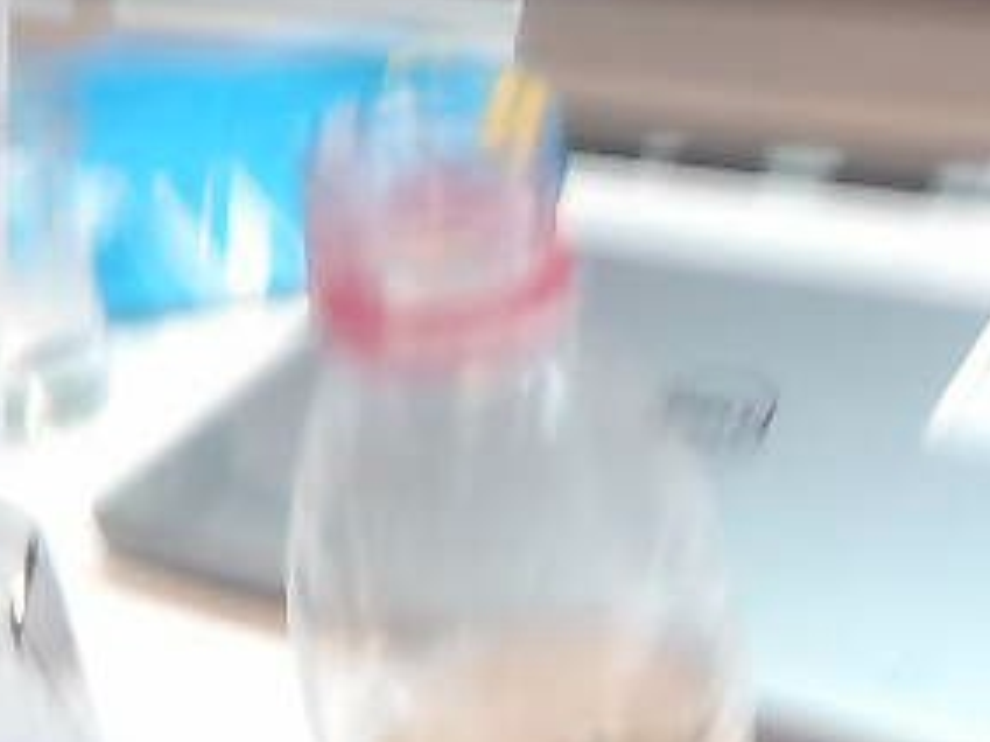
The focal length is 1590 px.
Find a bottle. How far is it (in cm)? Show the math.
Location: (512, 635)
Edge pixels: (319, 740), (738, 658)
Span in pixels = sqrt((738 - 319)^2 + (740 - 658)^2) = 427 px
True span: about 5.6 cm
Depth = focal length * true span / span in pixels = 1590 * 5.6 / 427 = 20.9 cm
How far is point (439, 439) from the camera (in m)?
0.184
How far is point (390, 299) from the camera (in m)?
0.179
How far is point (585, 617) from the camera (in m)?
0.191
